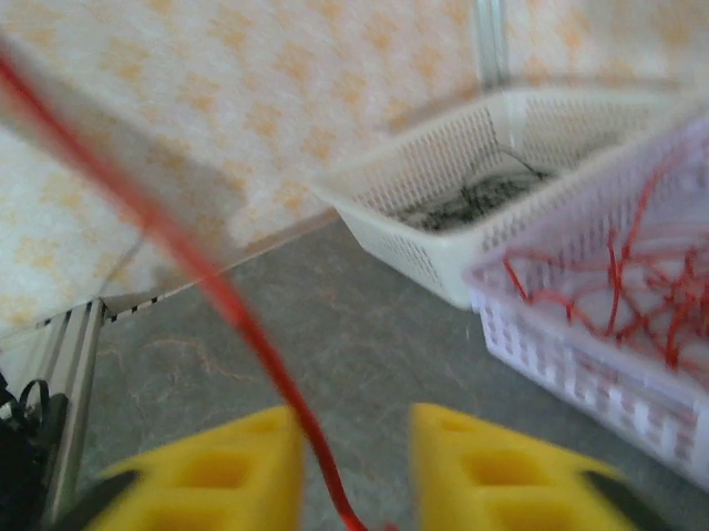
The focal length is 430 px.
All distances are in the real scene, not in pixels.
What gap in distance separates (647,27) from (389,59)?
0.34 meters

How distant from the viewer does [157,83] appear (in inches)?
22.18

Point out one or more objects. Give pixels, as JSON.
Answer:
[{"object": "red strand", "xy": [255, 333]}]

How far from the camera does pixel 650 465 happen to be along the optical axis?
10.01 inches

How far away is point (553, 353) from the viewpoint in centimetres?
27.9

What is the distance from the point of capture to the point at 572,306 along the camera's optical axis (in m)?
0.37

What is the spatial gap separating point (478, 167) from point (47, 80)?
558mm

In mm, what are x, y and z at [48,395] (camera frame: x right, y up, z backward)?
(-324, -139, -447)

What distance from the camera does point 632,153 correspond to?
0.38m

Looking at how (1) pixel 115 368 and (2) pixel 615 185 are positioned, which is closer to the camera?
(2) pixel 615 185

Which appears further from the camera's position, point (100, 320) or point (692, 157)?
point (100, 320)

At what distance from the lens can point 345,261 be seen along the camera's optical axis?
0.54 m

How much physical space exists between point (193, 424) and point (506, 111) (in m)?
0.55

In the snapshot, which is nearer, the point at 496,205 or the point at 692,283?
the point at 692,283

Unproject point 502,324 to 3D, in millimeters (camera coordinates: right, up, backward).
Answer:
(103, -45, -312)

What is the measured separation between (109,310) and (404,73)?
58.9 centimetres

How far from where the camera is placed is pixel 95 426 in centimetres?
40.9

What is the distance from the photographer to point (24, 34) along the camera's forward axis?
19.36 inches
